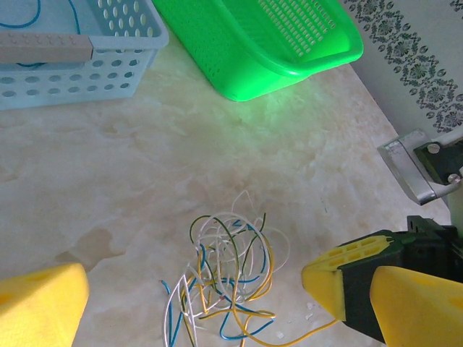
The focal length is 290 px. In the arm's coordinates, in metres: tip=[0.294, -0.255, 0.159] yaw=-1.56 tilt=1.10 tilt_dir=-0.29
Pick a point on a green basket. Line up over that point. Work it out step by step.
Green basket: at (255, 47)
Where the gripper would land: (124, 318)
Gap right in the image: about 0.048 m
Gap up in the image: about 0.213 m
Image right, in the arm's axes = (cos(yaw), sin(yaw)) = (cos(-1.56), sin(-1.56)) = (0.011, -1.000)
Image up, in the arm's axes = (-sin(yaw), cos(yaw)) = (1.000, 0.011)
Move = gap right * image right + gap up * image up = 0.048 * (0.011, -1.000) + 0.213 * (1.000, 0.011) = (0.214, -0.046) m
New position = tip + move = (0.294, -0.255) + (0.214, -0.046) = (0.508, -0.301) m
Length of the move = sqrt(0.214^2 + (-0.046)^2) = 0.219 m
Lined up to begin with (within 0.02 m)? 0.219 >= 0.02, so no
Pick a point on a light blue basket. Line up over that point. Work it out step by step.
Light blue basket: at (71, 83)
Where the gripper would land: (124, 318)
Gap right in the image: about -0.082 m
Gap up in the image: about 0.158 m
Image right, in the arm's axes = (cos(yaw), sin(yaw)) = (cos(-1.56), sin(-1.56)) = (0.011, -1.000)
Image up, in the arm's axes = (-sin(yaw), cos(yaw)) = (1.000, 0.011)
Move = gap right * image right + gap up * image up = -0.082 * (0.011, -1.000) + 0.158 * (1.000, 0.011) = (0.157, 0.084) m
New position = tip + move = (0.294, -0.255) + (0.157, 0.084) = (0.451, -0.171) m
Length of the move = sqrt(0.157^2 + 0.084^2) = 0.178 m
Lined up to begin with (within 0.02 m)? 0.178 >= 0.02, so no
